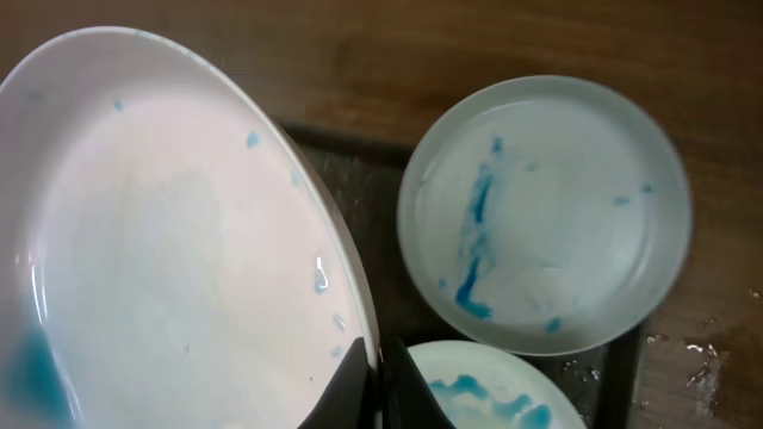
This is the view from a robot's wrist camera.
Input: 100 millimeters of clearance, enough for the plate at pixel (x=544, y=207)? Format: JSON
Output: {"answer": false}
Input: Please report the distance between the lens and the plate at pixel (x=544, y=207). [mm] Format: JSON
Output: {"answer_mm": 271}
